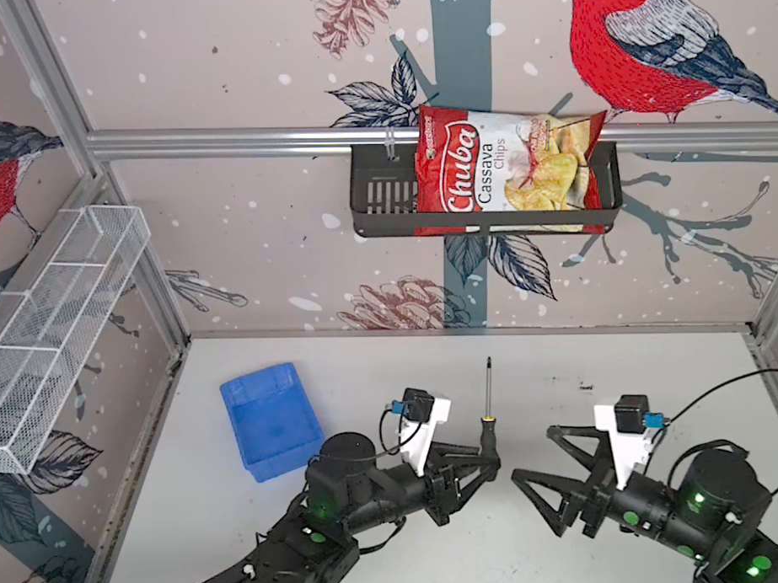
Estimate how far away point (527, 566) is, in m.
0.923
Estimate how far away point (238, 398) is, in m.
1.101
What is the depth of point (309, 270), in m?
1.174
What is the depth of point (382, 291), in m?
1.213
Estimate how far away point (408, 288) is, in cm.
120.7
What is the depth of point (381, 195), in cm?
95.8
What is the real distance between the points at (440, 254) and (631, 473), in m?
0.650
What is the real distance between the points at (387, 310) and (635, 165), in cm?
53.0
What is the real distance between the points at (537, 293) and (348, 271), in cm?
37.3
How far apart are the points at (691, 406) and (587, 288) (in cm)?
66.6
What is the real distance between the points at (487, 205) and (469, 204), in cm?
2.6
